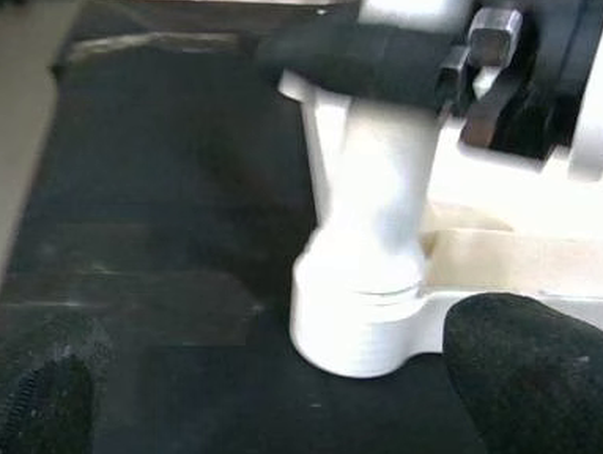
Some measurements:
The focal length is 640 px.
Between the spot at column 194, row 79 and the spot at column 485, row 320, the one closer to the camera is the spot at column 485, row 320.
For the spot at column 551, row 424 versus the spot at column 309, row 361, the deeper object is the spot at column 309, row 361.
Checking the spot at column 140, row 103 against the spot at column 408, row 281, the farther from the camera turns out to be the spot at column 140, row 103.
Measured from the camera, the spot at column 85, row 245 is 35 cm away.
